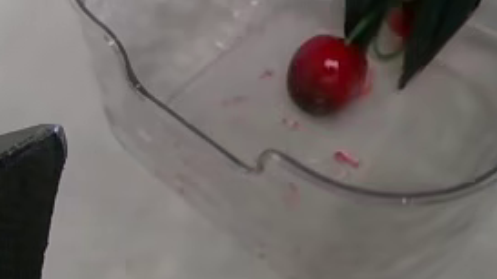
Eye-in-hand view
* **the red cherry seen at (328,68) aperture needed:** 3 centimetres
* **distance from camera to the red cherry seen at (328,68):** 27 centimetres
